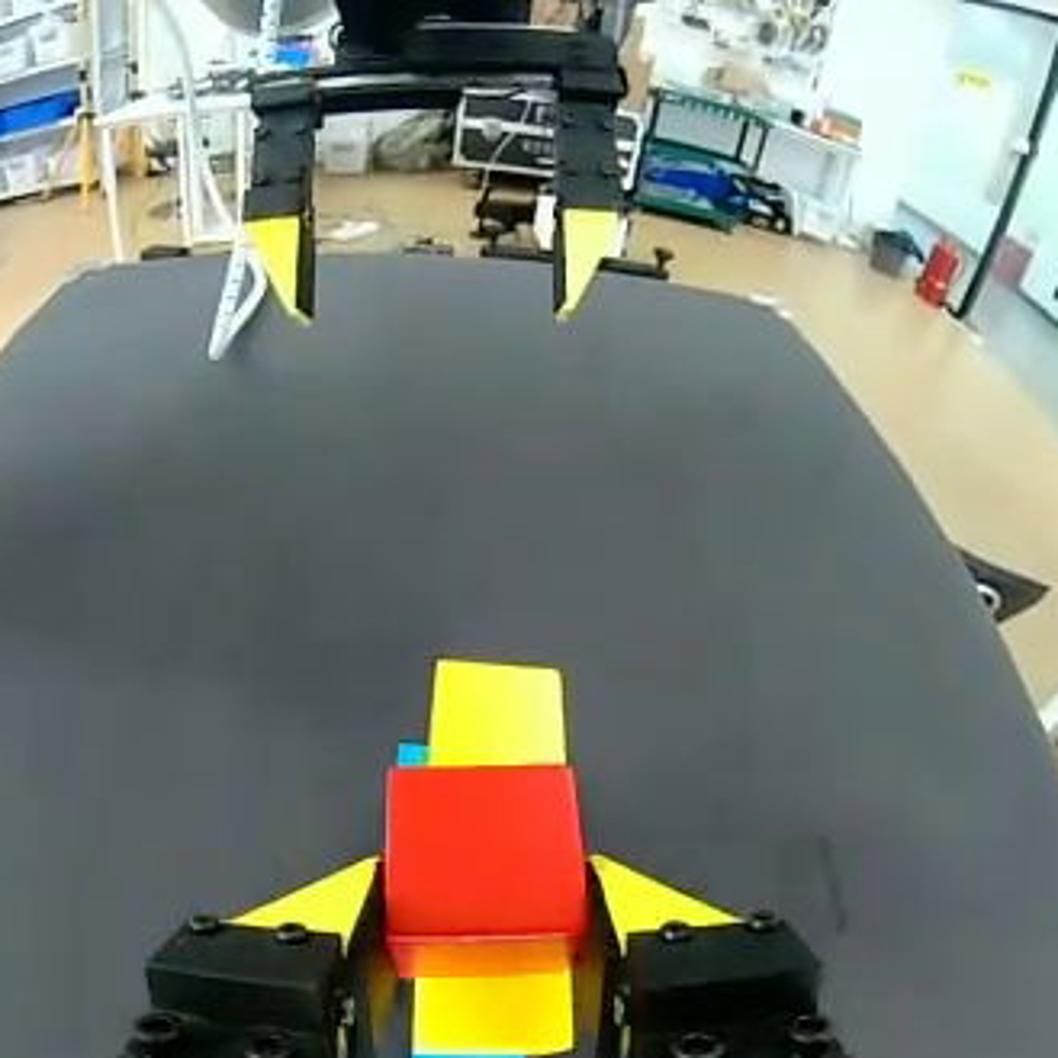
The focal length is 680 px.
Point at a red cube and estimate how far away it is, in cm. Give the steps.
Location: (483, 837)
Edges: (387, 857), (583, 857)
Span in pixels = 583 - 387 = 196 px
Actual span ≈ 2.9 cm
Distance = focal length · actual span / span in pixels = 680 · 2.9 / 196 = 10.1 cm
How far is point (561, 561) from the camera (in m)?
0.317
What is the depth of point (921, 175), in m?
3.365
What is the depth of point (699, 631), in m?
0.300
